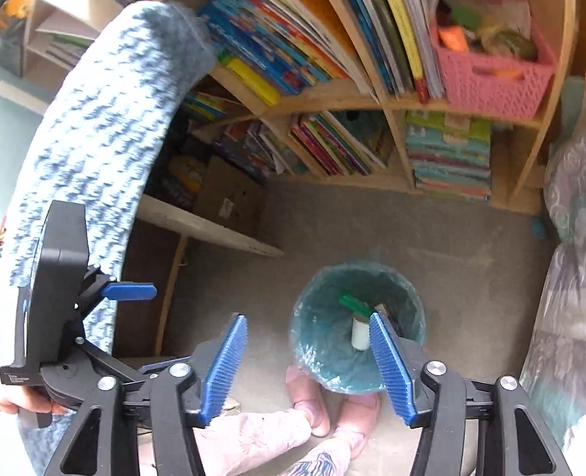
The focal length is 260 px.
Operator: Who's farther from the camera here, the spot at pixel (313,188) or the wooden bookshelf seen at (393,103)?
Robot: spot at pixel (313,188)
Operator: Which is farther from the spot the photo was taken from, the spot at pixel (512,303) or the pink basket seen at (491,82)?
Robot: spot at pixel (512,303)
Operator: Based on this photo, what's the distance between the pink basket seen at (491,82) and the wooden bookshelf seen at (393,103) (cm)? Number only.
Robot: 17.0
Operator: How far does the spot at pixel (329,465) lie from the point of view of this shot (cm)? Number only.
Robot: 36.3
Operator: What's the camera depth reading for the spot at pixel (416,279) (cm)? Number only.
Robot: 57.3
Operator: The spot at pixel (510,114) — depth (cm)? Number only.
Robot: 23.1
